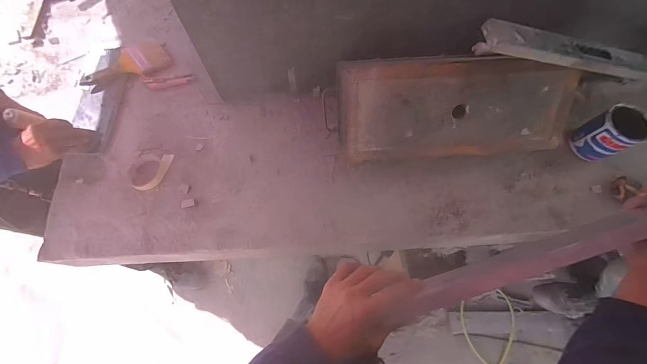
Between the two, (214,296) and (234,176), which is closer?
(234,176)

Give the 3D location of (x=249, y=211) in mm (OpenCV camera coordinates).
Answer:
(-181, 74, 745)

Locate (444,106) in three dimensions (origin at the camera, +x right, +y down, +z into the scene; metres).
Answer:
(0.261, -0.163, 0.657)

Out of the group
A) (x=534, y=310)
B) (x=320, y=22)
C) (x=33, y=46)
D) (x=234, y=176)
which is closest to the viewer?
(x=320, y=22)

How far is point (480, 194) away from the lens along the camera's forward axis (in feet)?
2.50

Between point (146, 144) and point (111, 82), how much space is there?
216 mm

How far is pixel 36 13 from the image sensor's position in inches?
74.73

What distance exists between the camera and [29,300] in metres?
1.41

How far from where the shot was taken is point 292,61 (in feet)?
2.37

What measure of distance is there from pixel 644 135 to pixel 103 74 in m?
1.37

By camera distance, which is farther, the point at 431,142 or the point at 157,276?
the point at 157,276

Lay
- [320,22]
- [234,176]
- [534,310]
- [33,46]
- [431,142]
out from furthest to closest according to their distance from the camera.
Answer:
[33,46]
[534,310]
[234,176]
[431,142]
[320,22]

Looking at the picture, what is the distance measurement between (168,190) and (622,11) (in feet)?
3.58

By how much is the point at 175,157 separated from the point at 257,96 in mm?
265

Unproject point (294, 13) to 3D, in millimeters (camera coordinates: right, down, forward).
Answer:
(-57, -327, 591)

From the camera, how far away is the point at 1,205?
0.75m

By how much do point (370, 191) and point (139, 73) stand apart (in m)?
0.72

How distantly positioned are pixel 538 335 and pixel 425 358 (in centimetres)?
49.9

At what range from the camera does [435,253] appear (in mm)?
1108

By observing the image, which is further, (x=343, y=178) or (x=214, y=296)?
(x=214, y=296)

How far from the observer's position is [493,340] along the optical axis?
51.63 inches

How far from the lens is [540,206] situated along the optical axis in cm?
76.0

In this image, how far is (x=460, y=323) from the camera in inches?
51.73
